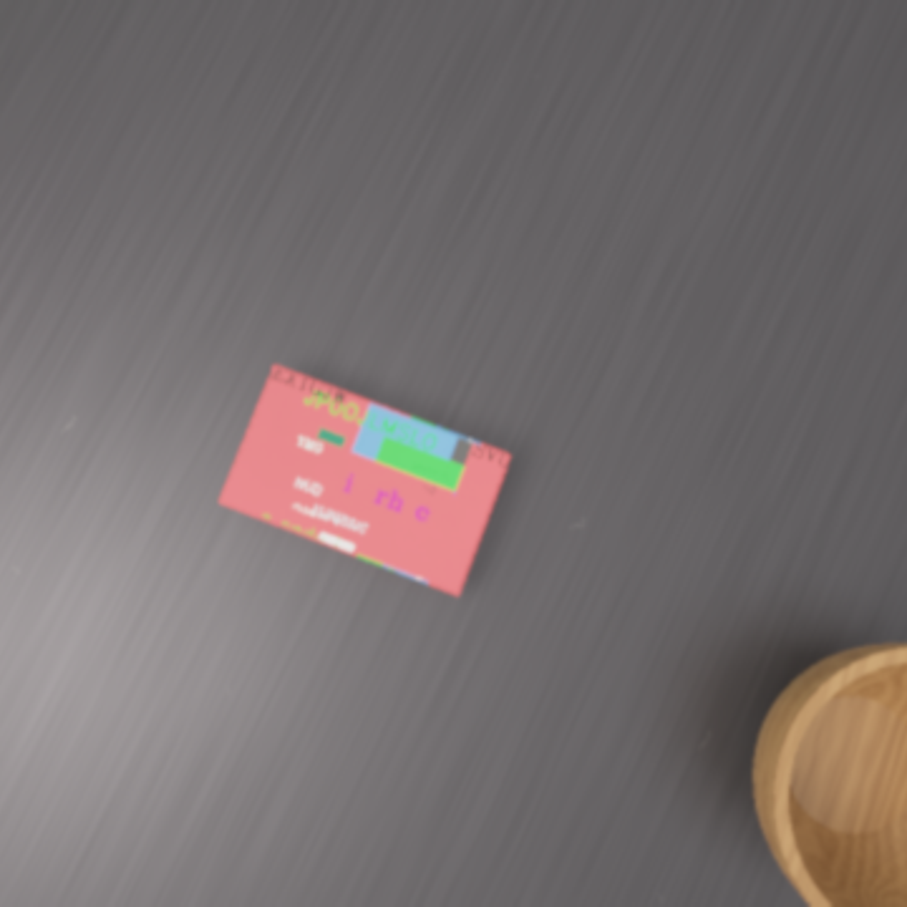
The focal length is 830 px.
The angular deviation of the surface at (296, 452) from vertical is 90°.
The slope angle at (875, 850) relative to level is 45°.
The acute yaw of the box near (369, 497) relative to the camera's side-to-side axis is 21°.
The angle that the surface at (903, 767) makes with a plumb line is 90°.
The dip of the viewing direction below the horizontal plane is 84°.
